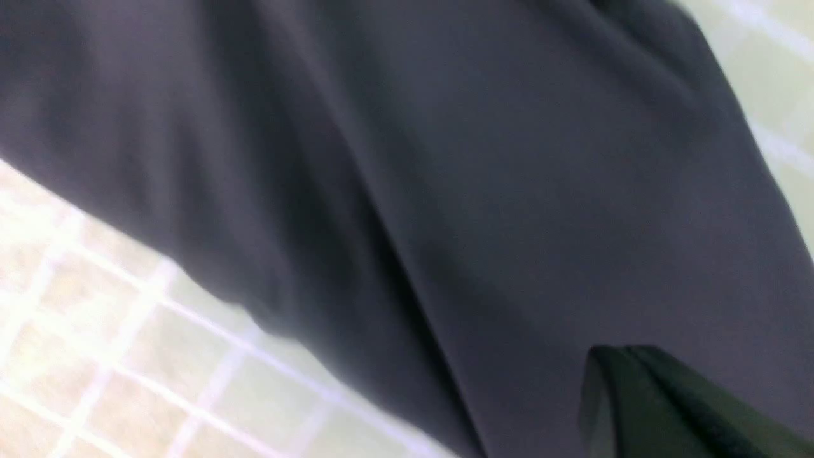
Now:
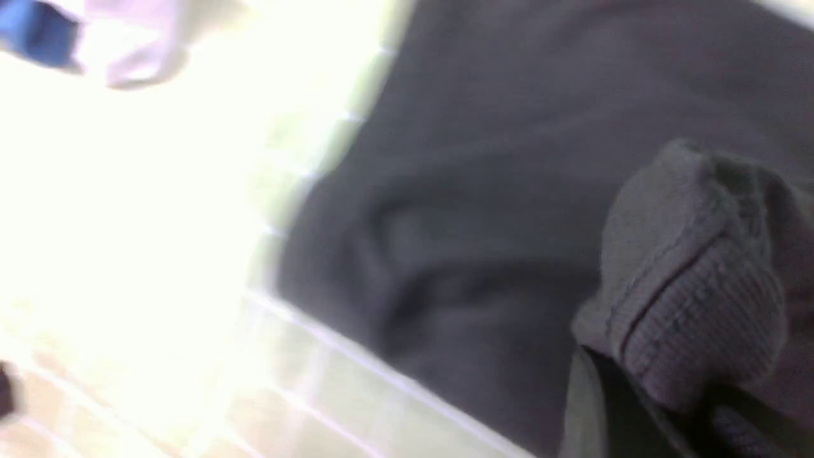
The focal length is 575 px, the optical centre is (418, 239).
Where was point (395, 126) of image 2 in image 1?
out of view
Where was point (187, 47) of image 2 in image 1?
out of view
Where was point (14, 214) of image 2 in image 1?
out of view
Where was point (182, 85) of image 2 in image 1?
out of view
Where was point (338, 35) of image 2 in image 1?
out of view
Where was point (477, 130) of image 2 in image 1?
out of view
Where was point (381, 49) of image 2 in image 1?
out of view
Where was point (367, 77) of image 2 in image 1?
out of view
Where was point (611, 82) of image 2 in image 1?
out of view
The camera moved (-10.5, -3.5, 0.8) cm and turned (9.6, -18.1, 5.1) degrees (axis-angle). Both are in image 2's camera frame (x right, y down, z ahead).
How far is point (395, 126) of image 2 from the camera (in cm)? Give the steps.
Match in image 1: out of view, so can't triangulate
Estimated depth ≈ 30.1 cm
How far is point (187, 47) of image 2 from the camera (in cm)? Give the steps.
Match in image 1: out of view, so can't triangulate
Estimated depth ≈ 35.5 cm
